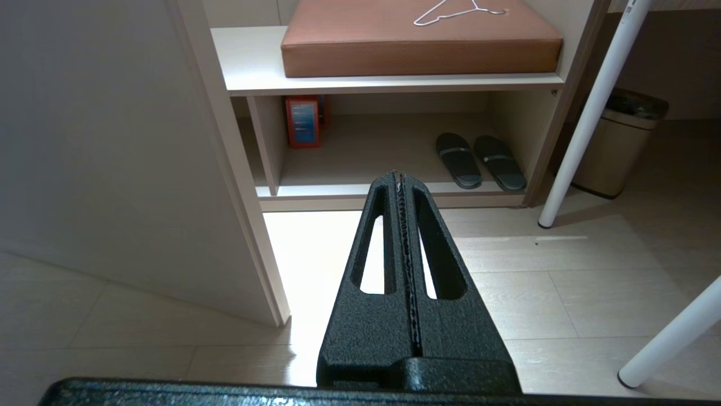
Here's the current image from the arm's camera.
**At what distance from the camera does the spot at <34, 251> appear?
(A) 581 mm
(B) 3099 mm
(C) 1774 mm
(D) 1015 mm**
D

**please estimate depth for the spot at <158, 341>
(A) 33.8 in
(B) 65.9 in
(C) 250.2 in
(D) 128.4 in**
A

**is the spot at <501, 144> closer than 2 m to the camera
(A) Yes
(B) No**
A

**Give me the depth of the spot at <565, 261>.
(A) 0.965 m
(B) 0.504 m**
A

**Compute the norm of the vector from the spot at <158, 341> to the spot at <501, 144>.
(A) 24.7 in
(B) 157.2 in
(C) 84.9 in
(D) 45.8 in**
D

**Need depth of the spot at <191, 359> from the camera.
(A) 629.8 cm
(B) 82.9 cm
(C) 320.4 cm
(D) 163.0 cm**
B

